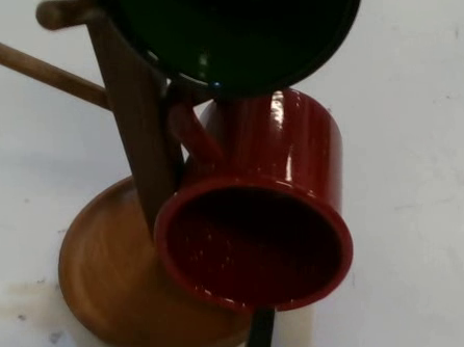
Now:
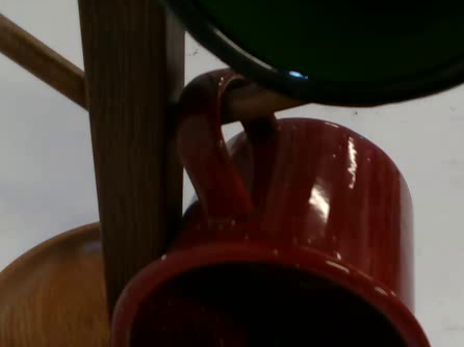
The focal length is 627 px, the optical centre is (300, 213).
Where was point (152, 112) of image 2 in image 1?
[150, 107]
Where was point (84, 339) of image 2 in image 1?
[138, 257]
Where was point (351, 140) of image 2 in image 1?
[284, 94]
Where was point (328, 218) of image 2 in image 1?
[270, 152]
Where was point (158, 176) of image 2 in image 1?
[162, 144]
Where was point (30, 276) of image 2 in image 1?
[92, 222]
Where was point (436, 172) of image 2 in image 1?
[383, 88]
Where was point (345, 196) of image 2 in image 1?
[282, 135]
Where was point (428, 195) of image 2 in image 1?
[377, 109]
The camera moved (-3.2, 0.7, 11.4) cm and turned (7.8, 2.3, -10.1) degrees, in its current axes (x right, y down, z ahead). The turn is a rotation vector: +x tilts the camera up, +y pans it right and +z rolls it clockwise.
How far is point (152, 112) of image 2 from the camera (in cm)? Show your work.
In image 1: (150, 107)
Lens distortion: small
Corrected for the turn = (150, 107) rotated by (-7.8, -2.3, 10.1) degrees = (139, 166)
Parallax in y = 166 - 112 = 54 px
Pixels from centre = 166 - 213 = -47 px
Depth = (focal length * move down - pixels from centre * move ahead) / parallax = (627 * 0.7 - (-47) * 11.4) / 54 = (438.9 - (-535.8)) / 54 = 974.7 / 54 = 18.1 cm
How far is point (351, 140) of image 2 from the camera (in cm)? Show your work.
In image 1: (284, 94)
Lens distortion: small
Corrected for the turn = (284, 94) rotated by (-7.8, -2.3, 10.1) degrees = (273, 177)
Parallax in x = 273 - 351 = -78 px
Pixels from centre = 273 - 300 = -27 px
Depth = (focal length * move right - pixels from centre * move ahead) / parallax = (627 * (-3.2) - (-27) * 11.4) / (-78) = (-2006.4 - (-307.8)) / (-78) = -1698.6 / (-78) = 21.8 cm
